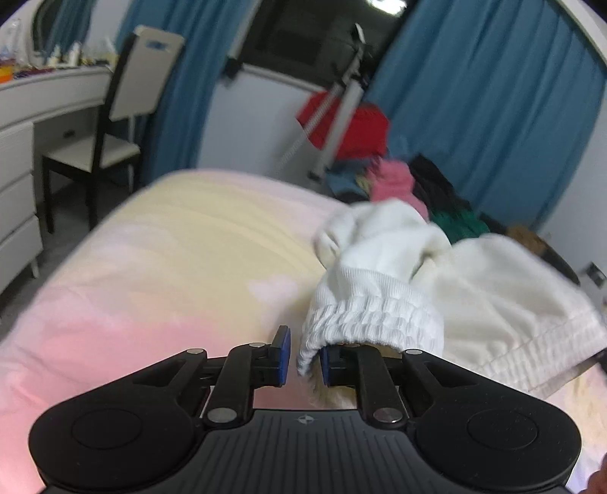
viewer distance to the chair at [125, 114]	887 millimeters
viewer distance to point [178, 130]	1492 millimeters
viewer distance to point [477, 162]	1504 millimeters
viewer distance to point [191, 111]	1436 millimeters
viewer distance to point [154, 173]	1604 millimeters
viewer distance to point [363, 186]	1413 millimeters
